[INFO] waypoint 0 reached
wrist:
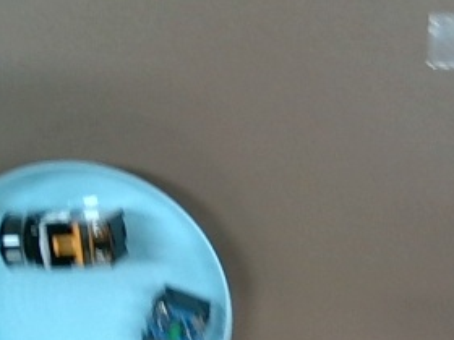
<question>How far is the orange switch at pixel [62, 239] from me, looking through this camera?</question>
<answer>The camera is 369 mm from the orange switch at pixel [62, 239].</answer>
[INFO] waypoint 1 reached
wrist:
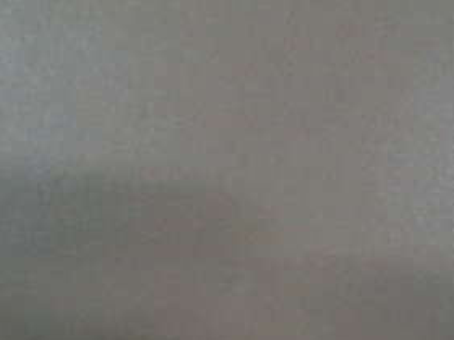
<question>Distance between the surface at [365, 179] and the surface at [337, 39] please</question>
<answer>Somewhere around 39 mm.</answer>
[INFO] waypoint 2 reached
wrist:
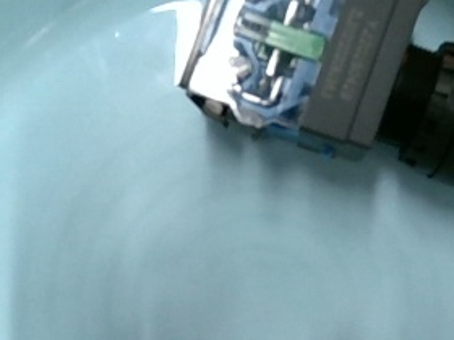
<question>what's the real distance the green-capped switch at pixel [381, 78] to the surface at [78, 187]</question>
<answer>Straight line: 76 mm.</answer>
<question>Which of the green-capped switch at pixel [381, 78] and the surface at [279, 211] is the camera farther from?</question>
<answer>That's the surface at [279, 211].</answer>
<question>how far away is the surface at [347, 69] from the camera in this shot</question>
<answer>The camera is 121 mm from the surface at [347, 69].</answer>
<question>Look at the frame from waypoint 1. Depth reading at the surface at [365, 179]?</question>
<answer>175 mm from the camera.</answer>
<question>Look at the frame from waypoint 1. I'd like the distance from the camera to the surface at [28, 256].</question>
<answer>The depth is 184 mm.</answer>
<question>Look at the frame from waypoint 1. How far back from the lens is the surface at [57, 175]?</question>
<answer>I'd estimate 184 mm.</answer>
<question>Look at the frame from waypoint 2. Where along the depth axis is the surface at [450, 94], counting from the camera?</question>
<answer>It's about 121 mm away.</answer>
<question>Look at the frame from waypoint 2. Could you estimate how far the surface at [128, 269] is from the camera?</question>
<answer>That's 153 mm.</answer>
